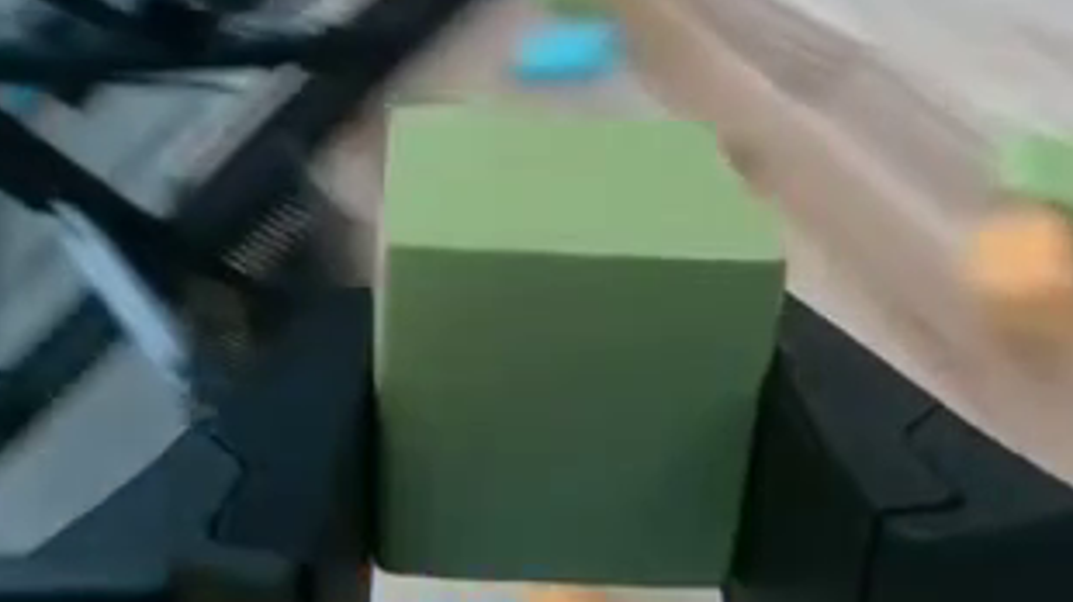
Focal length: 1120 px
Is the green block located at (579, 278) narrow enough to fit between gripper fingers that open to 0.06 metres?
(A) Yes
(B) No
A
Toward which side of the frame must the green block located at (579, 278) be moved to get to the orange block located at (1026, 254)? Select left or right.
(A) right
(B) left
A
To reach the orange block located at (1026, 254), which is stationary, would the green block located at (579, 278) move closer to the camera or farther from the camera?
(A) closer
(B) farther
B
